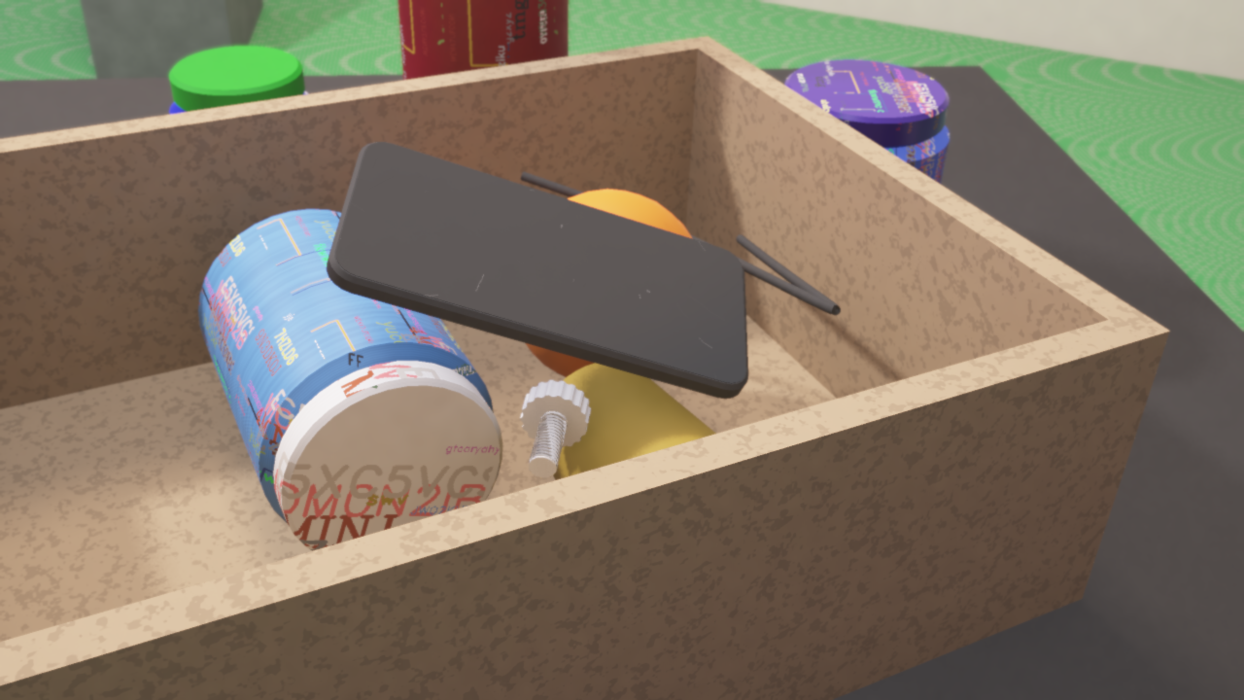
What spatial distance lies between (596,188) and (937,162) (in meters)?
0.167

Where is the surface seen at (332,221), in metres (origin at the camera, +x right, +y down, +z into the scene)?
(-0.119, -0.053, 0.507)

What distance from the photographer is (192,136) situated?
0.513 metres

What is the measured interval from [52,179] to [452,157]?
17.0cm

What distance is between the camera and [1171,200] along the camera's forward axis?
2.354m

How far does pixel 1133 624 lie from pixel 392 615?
0.948 ft

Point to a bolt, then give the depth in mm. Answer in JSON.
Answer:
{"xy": [553, 423], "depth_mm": 425}

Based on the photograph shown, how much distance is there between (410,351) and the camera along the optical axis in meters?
0.433

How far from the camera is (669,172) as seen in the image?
63.4 cm

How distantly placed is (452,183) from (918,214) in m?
0.180

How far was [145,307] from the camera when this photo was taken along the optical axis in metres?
0.542

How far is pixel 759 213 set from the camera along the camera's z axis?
586mm

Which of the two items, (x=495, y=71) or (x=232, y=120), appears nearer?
(x=232, y=120)

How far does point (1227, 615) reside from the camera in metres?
0.458

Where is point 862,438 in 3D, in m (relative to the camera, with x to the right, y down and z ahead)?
(0.069, 0.026, 0.353)

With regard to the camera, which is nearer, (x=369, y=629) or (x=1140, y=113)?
(x=369, y=629)

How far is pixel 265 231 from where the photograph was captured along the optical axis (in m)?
0.498

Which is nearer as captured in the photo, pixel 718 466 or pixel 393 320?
pixel 718 466
